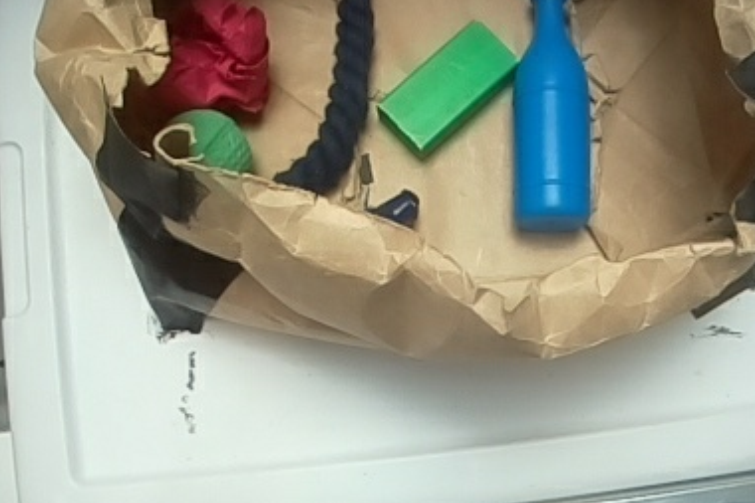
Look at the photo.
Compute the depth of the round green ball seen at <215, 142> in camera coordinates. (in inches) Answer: That's 10.4 in.
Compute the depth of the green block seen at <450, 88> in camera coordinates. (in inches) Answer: That's 11.2 in.
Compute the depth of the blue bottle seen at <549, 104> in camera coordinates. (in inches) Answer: That's 10.8 in.
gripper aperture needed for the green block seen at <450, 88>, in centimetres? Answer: I'd put it at 3.1 cm.
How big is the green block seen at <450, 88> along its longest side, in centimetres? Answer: I'd say 6.3 cm.
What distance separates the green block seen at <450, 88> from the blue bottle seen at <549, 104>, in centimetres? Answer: They're about 4.4 cm apart.
